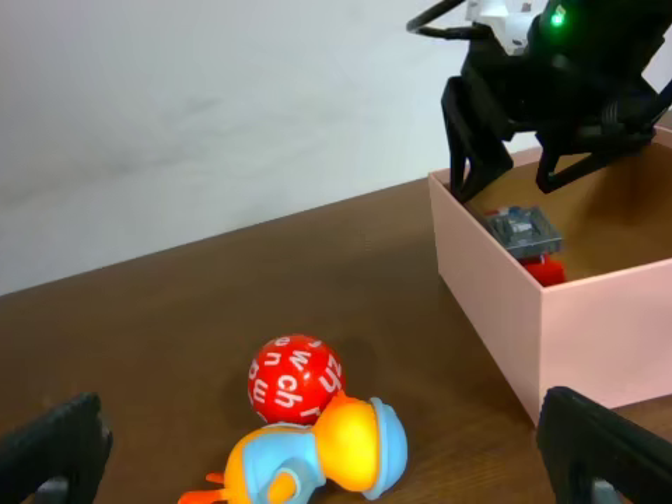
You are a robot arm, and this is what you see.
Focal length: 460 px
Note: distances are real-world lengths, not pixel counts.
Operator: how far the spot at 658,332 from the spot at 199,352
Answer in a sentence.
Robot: From the spot at 658,332 to the spot at 199,352 it is 34.7 cm.
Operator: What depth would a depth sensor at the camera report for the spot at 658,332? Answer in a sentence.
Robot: In camera coordinates, the spot at 658,332 has a depth of 24.3 cm.
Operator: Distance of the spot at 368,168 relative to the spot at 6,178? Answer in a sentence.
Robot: The distance from the spot at 6,178 to the spot at 368,168 is 46.4 cm.
